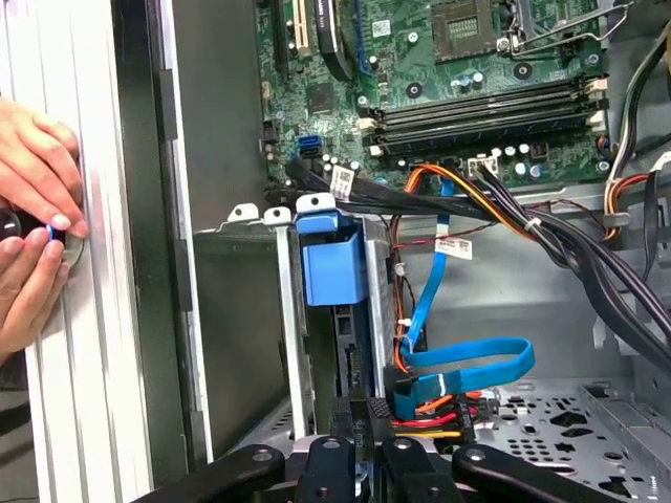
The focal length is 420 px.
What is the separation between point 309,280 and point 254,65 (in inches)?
8.97

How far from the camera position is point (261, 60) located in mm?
337

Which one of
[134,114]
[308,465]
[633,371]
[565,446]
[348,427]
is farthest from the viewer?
[633,371]

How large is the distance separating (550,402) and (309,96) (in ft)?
0.942

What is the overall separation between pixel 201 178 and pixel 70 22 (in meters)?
0.326

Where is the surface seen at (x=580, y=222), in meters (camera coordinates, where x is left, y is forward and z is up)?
(-0.174, 0.291, 0.025)

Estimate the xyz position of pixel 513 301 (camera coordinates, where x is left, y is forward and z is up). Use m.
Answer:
(-0.135, 0.311, -0.033)

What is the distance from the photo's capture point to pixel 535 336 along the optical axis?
1.008 feet

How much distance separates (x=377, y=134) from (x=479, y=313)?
156 millimetres

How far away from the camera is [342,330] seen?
0.612 feet

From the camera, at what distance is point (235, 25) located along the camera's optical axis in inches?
11.72

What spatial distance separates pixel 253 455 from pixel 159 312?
0.096 meters

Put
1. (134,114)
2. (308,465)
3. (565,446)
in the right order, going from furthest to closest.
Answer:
1. (565,446)
2. (134,114)
3. (308,465)

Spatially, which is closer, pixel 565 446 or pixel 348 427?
pixel 348 427

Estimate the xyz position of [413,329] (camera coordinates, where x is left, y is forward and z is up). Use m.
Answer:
(-0.049, 0.253, -0.044)

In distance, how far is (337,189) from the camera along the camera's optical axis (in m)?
0.254

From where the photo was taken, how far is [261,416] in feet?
0.910

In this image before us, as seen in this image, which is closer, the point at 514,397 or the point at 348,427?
the point at 348,427

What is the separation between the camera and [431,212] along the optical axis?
25.8cm

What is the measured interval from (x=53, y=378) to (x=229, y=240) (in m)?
0.303

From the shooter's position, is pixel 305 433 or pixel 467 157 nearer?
pixel 305 433

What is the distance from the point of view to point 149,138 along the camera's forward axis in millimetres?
181

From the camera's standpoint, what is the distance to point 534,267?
12.09 inches
